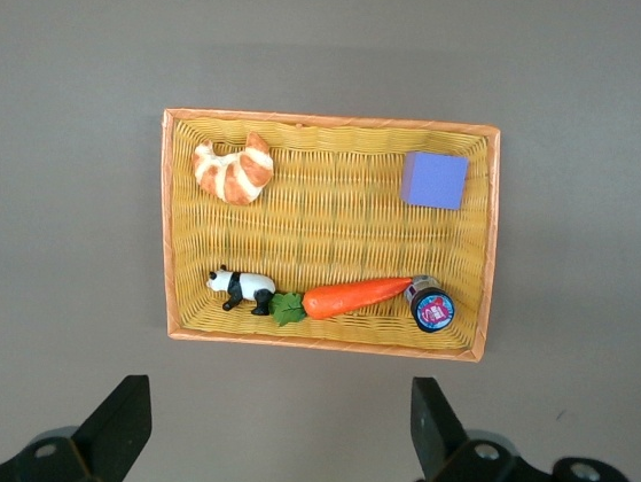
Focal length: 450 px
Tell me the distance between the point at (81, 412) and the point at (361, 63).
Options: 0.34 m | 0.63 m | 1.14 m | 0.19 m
0.63 m
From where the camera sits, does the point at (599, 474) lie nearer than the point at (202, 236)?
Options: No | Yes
Yes
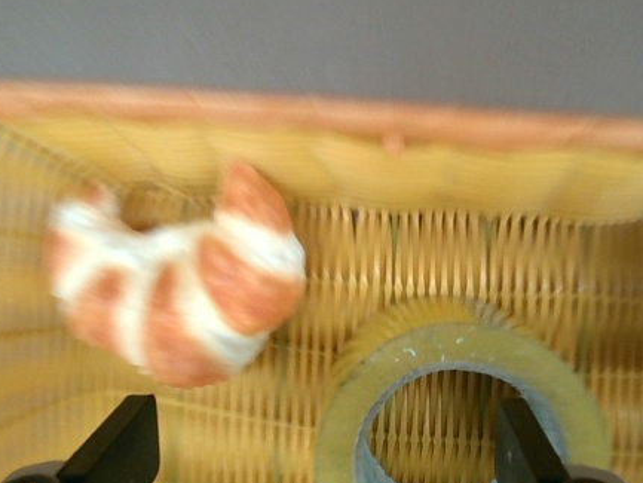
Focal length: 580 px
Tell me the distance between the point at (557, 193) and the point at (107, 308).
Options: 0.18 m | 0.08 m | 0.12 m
0.18 m
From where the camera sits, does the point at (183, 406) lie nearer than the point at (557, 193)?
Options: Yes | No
No
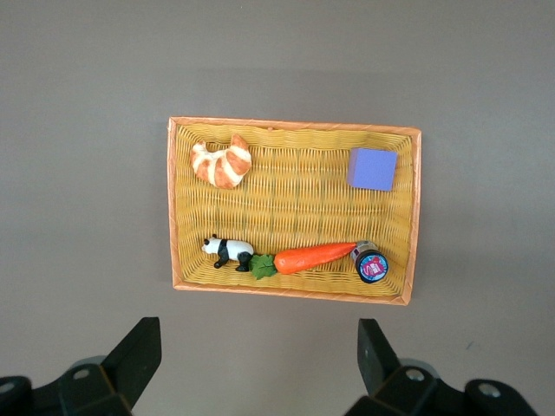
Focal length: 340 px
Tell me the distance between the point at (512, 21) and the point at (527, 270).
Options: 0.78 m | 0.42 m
0.42 m
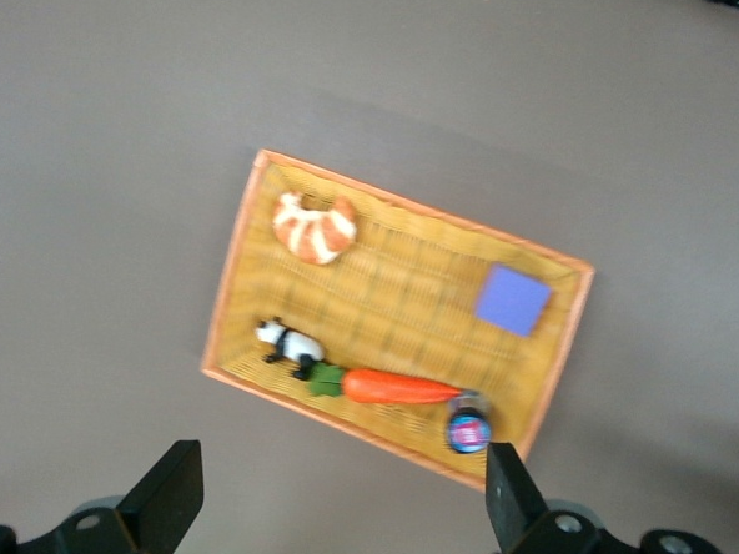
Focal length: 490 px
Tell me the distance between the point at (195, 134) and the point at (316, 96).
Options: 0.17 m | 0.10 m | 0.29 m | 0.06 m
0.17 m
